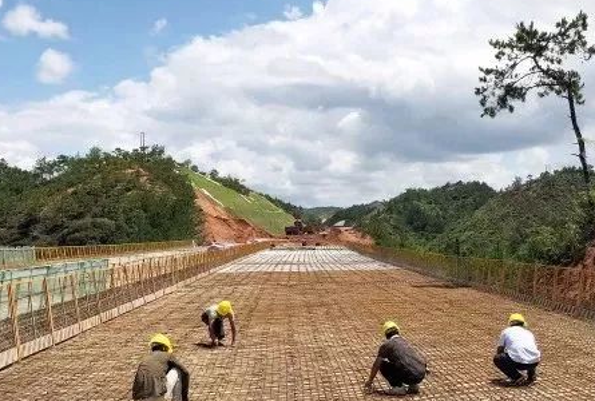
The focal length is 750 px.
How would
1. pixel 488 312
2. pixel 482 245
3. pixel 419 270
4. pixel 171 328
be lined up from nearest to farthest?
pixel 171 328, pixel 488 312, pixel 419 270, pixel 482 245

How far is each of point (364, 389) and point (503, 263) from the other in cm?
2067

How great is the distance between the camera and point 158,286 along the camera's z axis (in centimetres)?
3078

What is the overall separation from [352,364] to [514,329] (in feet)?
10.6

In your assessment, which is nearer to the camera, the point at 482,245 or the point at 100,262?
the point at 100,262

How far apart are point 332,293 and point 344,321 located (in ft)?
34.4

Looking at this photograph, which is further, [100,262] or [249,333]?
[100,262]

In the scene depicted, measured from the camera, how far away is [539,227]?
39.1 meters

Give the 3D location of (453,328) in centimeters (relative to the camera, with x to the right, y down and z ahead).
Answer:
(405, 330, 1944)

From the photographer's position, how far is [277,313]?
76.0 feet

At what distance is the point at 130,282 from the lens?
26.1 meters

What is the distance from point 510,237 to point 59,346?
45.5 m

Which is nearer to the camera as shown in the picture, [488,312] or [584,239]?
[488,312]

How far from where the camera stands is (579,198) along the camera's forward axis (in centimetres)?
3666

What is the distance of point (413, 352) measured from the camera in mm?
11405

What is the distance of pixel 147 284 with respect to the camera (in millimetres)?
28887

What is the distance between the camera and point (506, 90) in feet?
123

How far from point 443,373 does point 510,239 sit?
1759 inches

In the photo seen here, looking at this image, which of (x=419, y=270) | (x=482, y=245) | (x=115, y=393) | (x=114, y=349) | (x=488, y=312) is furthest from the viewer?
(x=482, y=245)

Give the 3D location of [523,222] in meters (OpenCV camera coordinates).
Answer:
(20.01, 1.96, 66.39)

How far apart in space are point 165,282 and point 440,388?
22092 millimetres

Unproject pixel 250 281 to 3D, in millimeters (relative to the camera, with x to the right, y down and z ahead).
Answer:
(-2451, 4257, 39655)

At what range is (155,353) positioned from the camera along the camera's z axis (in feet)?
33.8
